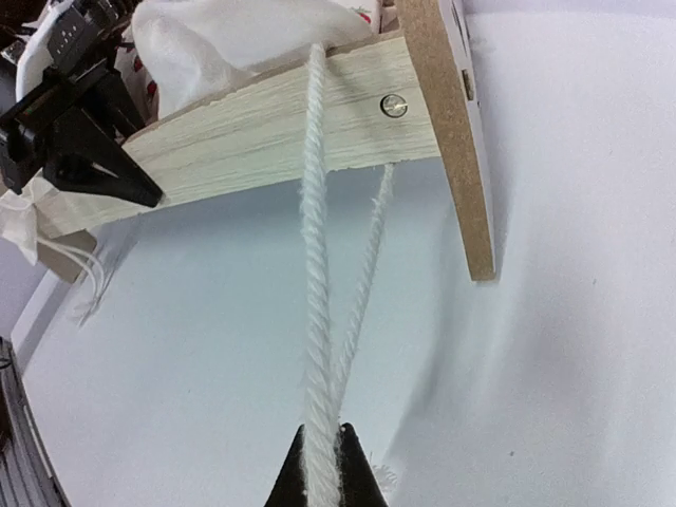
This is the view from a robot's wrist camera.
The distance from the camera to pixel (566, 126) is 222mm.
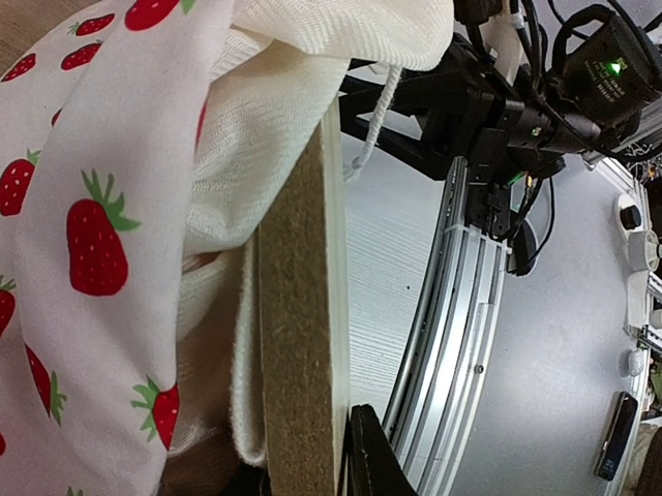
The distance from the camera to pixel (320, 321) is 62mm.
